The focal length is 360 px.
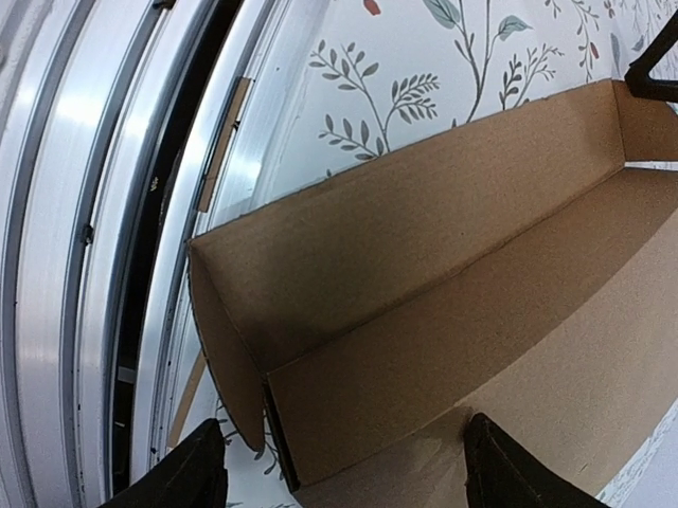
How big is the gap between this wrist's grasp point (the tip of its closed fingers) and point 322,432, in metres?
0.007

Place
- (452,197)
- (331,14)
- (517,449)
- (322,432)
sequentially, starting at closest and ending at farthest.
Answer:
(517,449) < (322,432) < (331,14) < (452,197)

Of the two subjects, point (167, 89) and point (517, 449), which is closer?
point (517, 449)

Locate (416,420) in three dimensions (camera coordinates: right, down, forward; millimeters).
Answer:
(20, 45, 88)

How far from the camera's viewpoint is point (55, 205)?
0.098m

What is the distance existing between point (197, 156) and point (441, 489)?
5.63 inches

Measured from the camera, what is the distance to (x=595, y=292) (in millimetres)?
100

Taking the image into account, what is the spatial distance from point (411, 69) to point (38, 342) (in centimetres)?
18.3

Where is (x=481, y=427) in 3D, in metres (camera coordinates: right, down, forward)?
(0.037, 0.046, 0.083)

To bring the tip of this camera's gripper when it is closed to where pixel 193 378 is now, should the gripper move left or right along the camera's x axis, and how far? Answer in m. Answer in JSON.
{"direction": "left", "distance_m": 0.066}

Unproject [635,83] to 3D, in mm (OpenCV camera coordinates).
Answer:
(175, -101, 149)

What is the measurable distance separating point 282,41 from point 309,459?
0.459 ft

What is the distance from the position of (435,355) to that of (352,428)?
0.035m

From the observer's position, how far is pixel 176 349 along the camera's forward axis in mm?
141

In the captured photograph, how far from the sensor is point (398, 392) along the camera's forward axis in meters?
0.100

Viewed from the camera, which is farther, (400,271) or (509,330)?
(400,271)

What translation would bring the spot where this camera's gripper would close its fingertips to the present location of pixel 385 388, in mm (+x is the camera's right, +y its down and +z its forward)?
(12, -11, 10)

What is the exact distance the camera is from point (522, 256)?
13.8 centimetres

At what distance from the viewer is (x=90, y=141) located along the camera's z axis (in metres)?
0.099

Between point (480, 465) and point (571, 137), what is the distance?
0.165m

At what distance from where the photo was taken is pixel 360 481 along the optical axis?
0.272 feet

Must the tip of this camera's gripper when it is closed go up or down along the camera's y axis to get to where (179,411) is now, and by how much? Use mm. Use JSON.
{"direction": "down", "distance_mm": 21}

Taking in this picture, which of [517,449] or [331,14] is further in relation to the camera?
[331,14]

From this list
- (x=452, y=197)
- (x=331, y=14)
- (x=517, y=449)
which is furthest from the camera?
(x=452, y=197)

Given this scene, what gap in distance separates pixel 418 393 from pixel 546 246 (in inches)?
3.51

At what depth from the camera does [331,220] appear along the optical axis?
128 mm

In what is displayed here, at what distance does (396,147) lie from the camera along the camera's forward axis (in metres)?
0.135
